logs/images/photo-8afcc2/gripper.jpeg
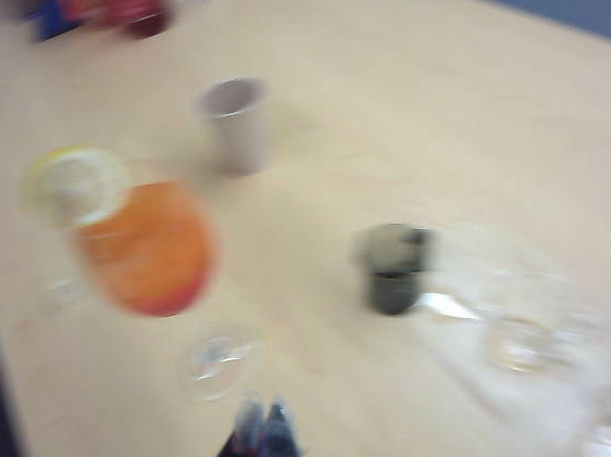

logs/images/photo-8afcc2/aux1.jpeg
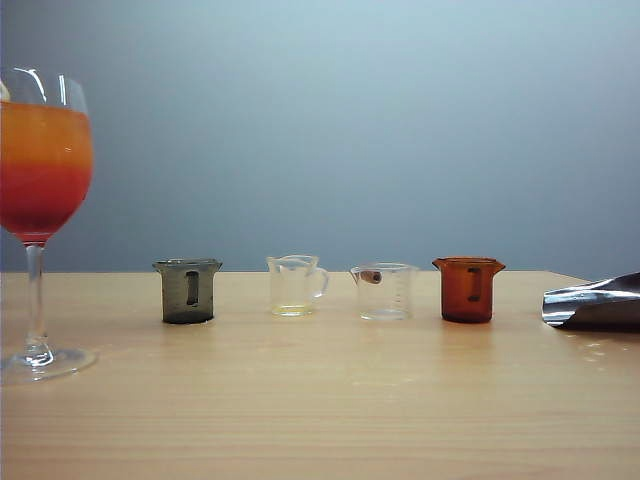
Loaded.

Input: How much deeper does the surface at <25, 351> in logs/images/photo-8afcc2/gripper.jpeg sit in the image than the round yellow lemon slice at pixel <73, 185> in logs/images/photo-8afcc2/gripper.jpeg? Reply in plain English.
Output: With the round yellow lemon slice at pixel <73, 185> in logs/images/photo-8afcc2/gripper.jpeg set to zero depth, the surface at <25, 351> in logs/images/photo-8afcc2/gripper.jpeg sits at 0.176 m.
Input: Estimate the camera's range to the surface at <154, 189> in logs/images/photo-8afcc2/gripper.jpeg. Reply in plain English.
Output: The z-distance from the camera to the surface at <154, 189> in logs/images/photo-8afcc2/gripper.jpeg is 0.307 m.
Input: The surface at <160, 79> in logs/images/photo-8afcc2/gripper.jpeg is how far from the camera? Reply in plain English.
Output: The range from the camera to the surface at <160, 79> in logs/images/photo-8afcc2/gripper.jpeg is 0.789 m.
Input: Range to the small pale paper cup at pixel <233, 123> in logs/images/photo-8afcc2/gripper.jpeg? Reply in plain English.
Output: The small pale paper cup at pixel <233, 123> in logs/images/photo-8afcc2/gripper.jpeg lies at roughly 0.530 m from the camera.
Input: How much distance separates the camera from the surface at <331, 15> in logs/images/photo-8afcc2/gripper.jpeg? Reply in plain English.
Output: The z-distance from the camera to the surface at <331, 15> in logs/images/photo-8afcc2/gripper.jpeg is 0.841 m.
